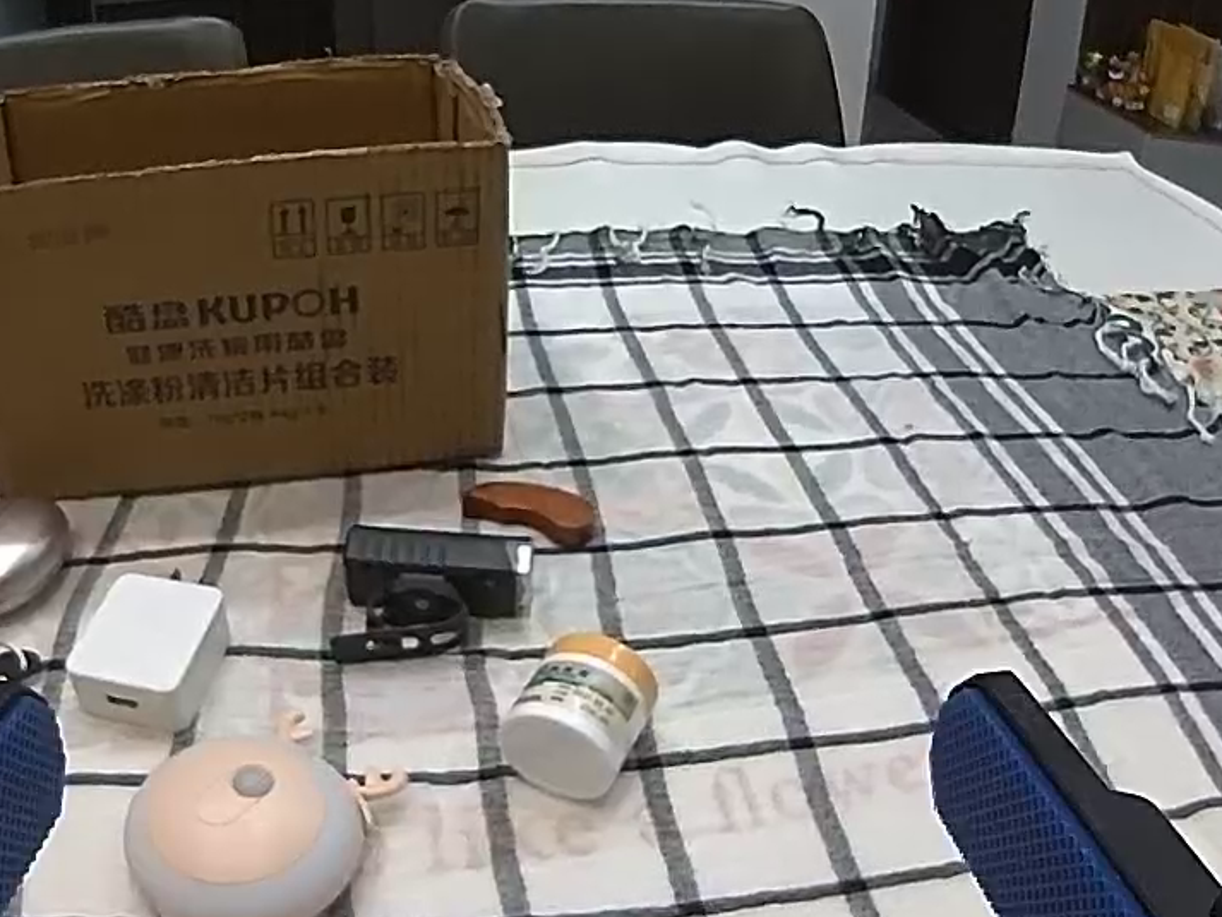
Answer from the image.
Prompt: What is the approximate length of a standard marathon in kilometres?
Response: A standard marathon is approximately 42.2 kilometres long.

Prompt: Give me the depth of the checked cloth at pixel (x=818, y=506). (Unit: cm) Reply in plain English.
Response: The camera is 44.9 cm from the checked cloth at pixel (x=818, y=506).

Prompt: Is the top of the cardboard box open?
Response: Yes, the top of the cardboard box is open.

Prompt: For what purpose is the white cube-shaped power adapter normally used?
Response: Charging electronic devices

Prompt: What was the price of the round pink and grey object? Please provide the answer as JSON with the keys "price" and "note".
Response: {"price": null, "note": "The price cannot be determined from the photo."}

